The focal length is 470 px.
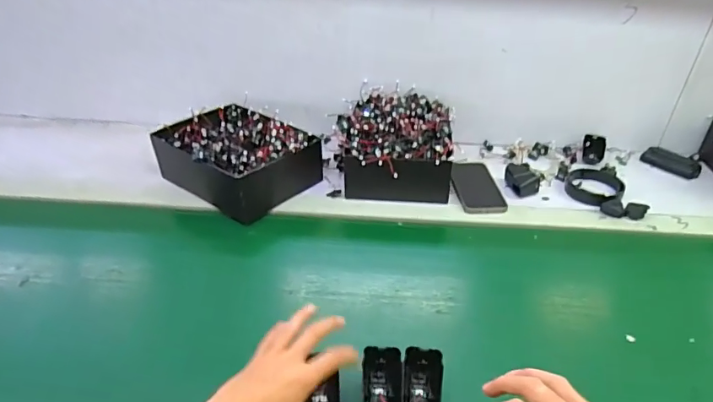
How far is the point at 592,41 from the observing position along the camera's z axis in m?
0.890

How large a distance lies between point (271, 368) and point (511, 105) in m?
0.770

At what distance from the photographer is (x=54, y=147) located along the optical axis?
3.118ft

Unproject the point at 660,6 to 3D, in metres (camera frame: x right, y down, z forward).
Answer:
(0.545, -0.347, 0.829)

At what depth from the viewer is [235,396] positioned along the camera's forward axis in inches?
16.29

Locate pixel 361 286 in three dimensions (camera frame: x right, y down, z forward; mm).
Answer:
(9, 123, 662)

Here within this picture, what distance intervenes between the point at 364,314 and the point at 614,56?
0.703 meters

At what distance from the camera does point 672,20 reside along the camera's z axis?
834 mm

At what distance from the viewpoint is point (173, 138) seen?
85.0 cm

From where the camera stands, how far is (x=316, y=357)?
46.3 cm

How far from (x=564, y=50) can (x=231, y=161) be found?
663 mm

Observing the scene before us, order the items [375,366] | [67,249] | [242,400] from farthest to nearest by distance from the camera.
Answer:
[67,249] → [375,366] → [242,400]

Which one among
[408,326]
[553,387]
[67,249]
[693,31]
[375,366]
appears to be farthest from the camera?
[67,249]

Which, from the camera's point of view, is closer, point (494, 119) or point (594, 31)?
point (594, 31)

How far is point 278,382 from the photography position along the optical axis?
0.428 metres

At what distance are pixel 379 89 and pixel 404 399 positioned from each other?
61.2cm

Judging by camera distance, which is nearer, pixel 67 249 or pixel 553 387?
pixel 553 387

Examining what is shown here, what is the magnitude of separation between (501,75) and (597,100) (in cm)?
19.8

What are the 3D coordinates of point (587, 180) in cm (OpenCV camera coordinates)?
(42.9, -3.7, 84.3)

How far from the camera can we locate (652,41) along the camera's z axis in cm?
85.7

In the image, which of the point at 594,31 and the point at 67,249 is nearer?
the point at 594,31

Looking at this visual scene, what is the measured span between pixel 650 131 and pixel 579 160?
6.63 inches

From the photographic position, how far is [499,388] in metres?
0.384
